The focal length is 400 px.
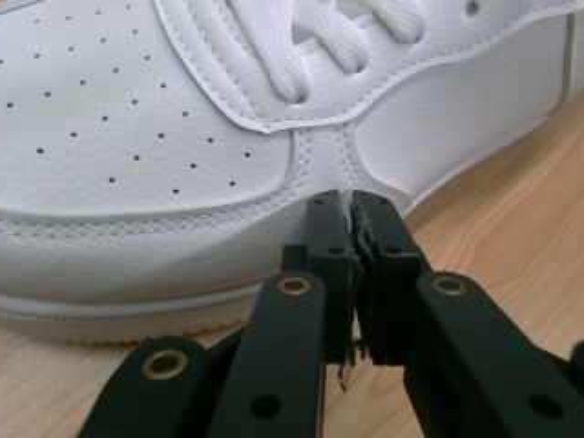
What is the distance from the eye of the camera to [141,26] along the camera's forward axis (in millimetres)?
105

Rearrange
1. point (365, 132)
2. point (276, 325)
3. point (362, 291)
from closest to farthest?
point (276, 325) < point (362, 291) < point (365, 132)

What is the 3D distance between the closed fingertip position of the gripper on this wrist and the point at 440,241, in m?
0.073

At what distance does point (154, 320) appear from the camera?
10.4 centimetres

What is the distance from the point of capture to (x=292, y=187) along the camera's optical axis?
10.3 cm

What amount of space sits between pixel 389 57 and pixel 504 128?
0.240ft

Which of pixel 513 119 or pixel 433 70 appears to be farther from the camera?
pixel 513 119

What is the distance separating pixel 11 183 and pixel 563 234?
217 millimetres

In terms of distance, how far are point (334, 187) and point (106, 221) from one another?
5.8 cm

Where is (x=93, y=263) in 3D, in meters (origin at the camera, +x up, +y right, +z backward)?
(-0.011, -0.051, -0.103)

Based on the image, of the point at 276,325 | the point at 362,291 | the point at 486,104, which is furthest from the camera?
the point at 486,104

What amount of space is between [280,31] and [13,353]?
0.377 feet

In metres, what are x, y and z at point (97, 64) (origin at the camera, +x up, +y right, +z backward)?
(0.039, -0.049, -0.102)

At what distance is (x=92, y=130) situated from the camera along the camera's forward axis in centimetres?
9.6

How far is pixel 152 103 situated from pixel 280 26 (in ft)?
0.122

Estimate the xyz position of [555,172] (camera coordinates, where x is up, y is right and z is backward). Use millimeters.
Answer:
(25, 139, -203)

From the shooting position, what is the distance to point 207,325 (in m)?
0.116

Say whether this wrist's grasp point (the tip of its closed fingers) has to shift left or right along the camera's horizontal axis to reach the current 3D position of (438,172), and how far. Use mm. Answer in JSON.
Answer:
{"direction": "right", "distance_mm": 39}

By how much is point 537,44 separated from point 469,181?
6.8cm

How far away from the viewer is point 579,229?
0.191 meters

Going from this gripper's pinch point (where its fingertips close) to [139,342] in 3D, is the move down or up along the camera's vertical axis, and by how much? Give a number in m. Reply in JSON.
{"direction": "down", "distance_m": 0.026}

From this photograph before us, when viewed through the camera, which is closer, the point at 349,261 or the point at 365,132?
the point at 349,261

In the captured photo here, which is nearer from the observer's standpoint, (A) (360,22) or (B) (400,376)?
(A) (360,22)

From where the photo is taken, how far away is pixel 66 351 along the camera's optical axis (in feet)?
0.387

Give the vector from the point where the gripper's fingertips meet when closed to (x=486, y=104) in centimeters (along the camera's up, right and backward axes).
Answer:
(4.8, 5.6, -2.6)

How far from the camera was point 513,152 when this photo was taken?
7.90 inches

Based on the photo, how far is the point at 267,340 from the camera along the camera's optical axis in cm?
5.9
